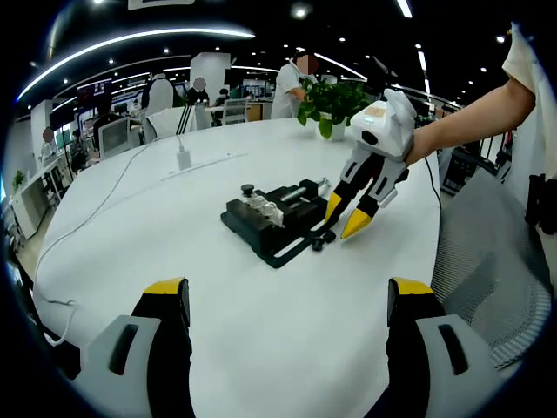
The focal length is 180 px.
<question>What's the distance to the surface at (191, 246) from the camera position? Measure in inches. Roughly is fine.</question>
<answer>9 in</answer>
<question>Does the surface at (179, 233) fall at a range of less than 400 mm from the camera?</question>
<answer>Yep</answer>
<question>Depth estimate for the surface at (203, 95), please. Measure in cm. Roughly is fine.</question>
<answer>331 cm</answer>
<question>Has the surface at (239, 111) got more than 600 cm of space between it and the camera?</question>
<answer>Nope</answer>
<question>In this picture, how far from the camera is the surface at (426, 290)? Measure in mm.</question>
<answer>73 mm</answer>
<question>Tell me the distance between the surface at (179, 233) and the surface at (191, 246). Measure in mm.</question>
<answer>37 mm</answer>
